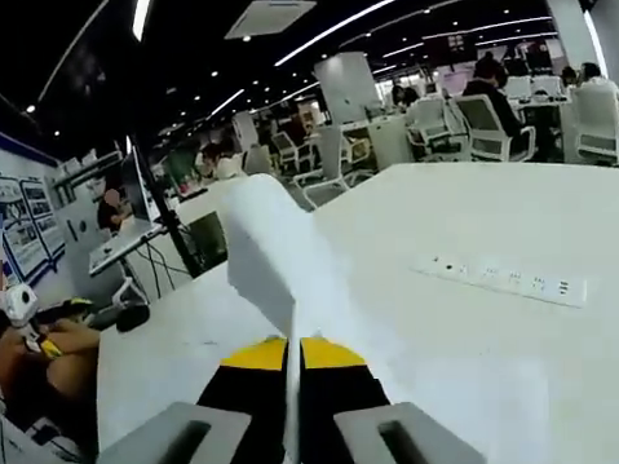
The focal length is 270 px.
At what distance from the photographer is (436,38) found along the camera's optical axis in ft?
6.463

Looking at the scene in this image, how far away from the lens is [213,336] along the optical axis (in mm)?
419

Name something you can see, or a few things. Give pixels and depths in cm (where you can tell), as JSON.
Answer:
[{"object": "white power strip", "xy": [505, 278], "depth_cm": 31.7}, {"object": "table", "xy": [602, 343]}]

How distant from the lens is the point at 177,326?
473mm

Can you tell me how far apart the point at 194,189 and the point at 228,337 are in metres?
2.571

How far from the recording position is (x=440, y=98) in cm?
300.6

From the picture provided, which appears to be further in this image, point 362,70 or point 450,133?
point 362,70

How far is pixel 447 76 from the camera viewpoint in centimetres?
224.9

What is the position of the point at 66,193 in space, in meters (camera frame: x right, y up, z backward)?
(-4.350, 0.630, -3.404)

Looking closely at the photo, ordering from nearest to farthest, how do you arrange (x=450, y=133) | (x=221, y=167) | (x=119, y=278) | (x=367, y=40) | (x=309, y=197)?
(x=119, y=278) → (x=309, y=197) → (x=221, y=167) → (x=450, y=133) → (x=367, y=40)

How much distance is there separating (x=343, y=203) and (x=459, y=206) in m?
0.367

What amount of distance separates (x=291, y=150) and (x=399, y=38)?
369.0 cm

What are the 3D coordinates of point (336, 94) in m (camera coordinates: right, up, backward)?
(0.571, 2.703, -4.900)

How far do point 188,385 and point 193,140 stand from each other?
5.490 metres

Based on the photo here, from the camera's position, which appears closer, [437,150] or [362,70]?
[437,150]

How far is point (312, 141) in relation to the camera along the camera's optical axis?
4.261m

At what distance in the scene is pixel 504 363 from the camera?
210 millimetres

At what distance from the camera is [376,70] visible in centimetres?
506.3
